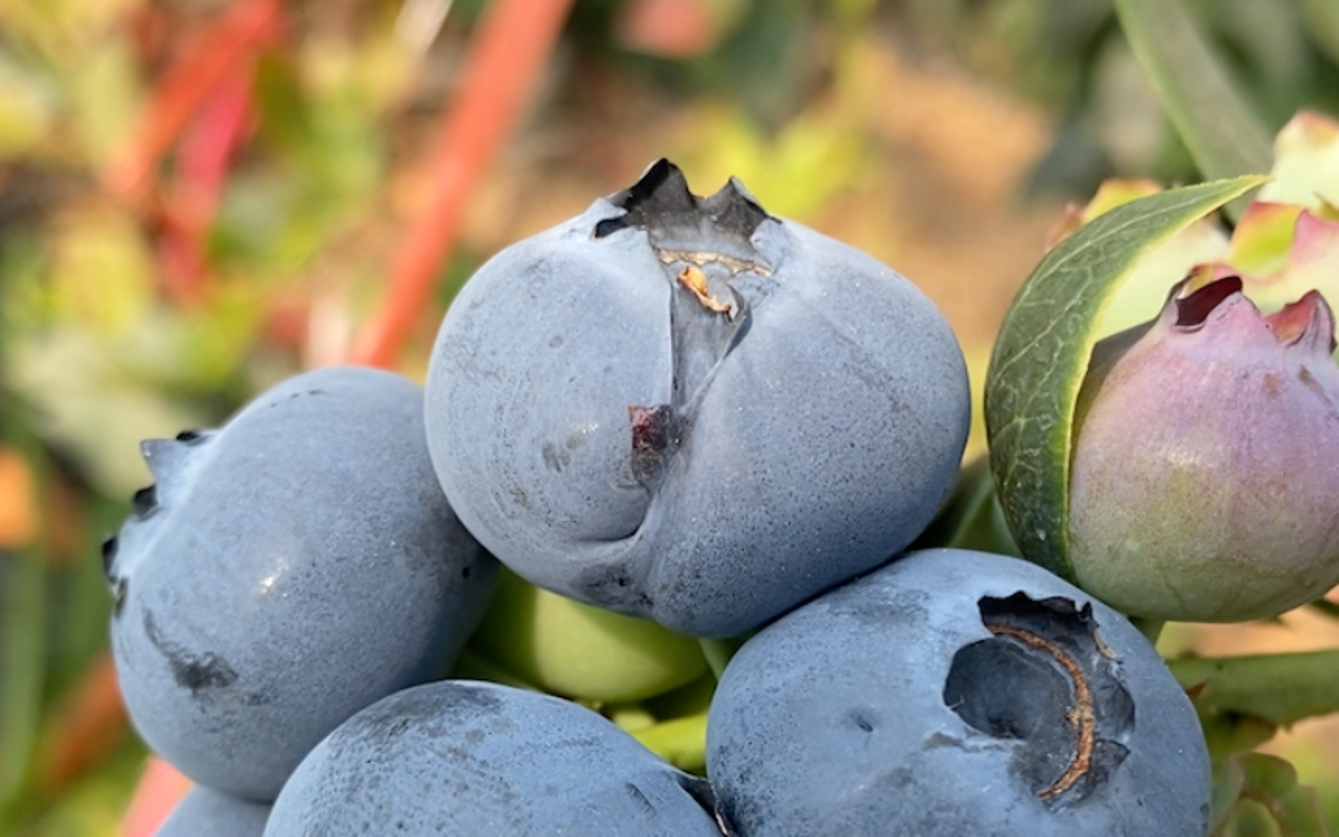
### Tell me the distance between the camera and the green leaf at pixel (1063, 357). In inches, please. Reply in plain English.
Close to 2.6 in.

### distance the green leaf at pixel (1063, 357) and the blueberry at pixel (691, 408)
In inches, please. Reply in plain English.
About 0.6 in.

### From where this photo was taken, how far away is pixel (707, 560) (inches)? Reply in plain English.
I'd say 2.5 in.

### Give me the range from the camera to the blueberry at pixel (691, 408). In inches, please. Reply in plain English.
It's 2.4 in away.

